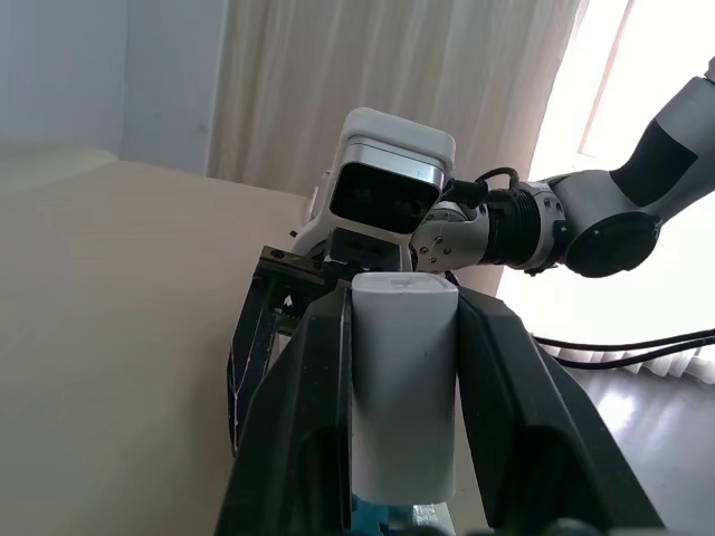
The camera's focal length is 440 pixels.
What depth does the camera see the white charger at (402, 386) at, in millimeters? 91
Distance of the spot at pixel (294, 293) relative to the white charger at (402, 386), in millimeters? 100
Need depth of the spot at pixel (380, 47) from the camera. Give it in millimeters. 1186
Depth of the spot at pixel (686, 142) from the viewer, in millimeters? 274
